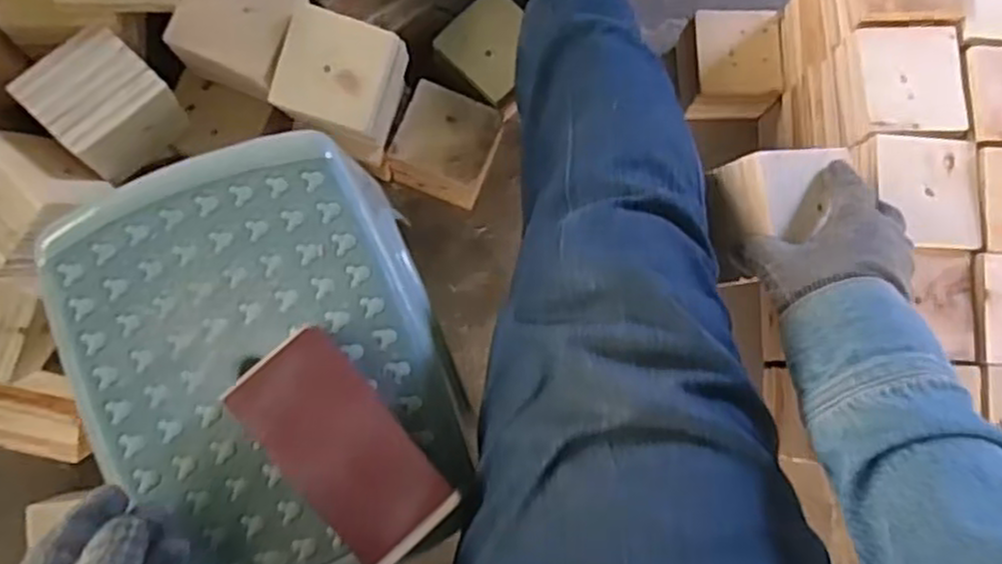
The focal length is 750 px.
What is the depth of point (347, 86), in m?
0.663
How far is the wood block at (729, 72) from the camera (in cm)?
82.3
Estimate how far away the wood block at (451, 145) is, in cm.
79.3
